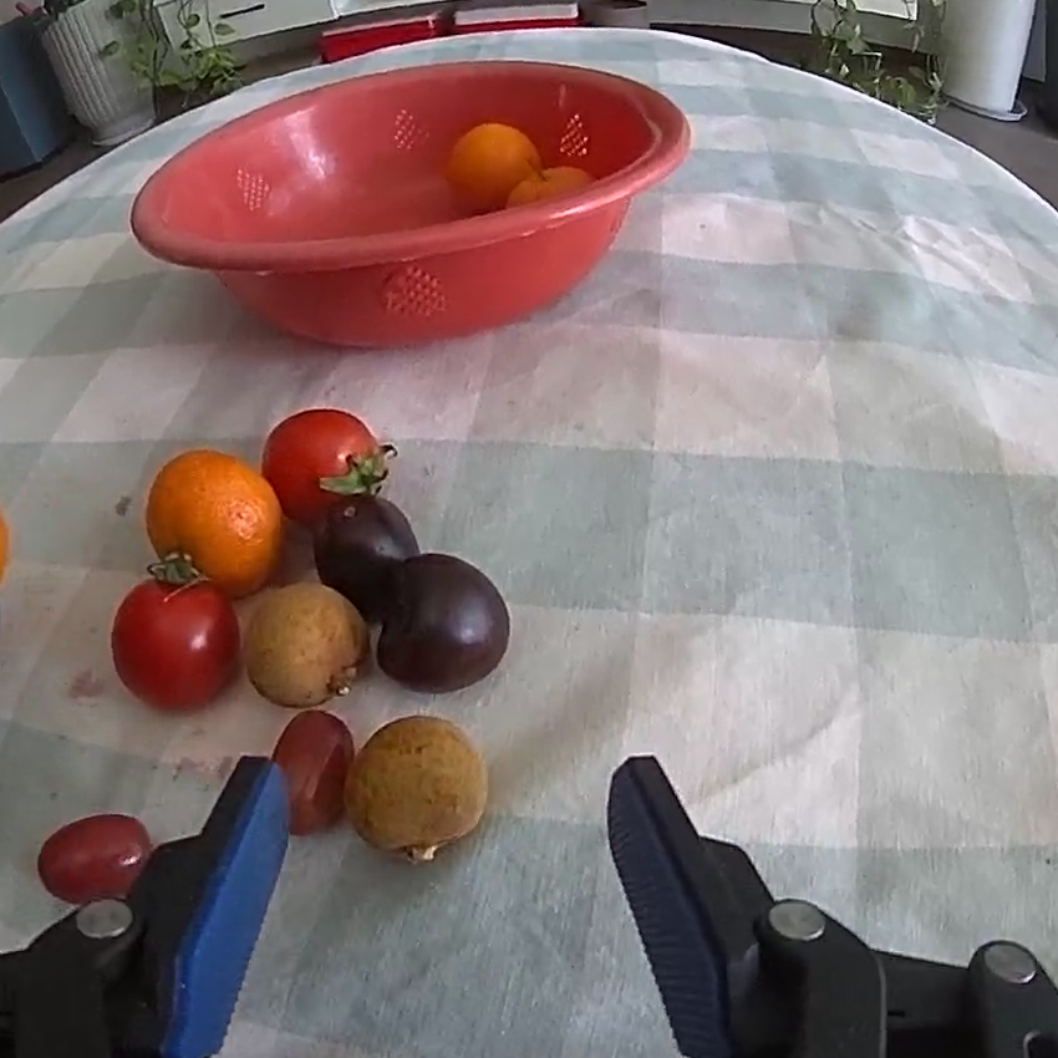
- What does the brownish-green fruit seen at (415, 792) measure across?
- Around 0.029 meters.
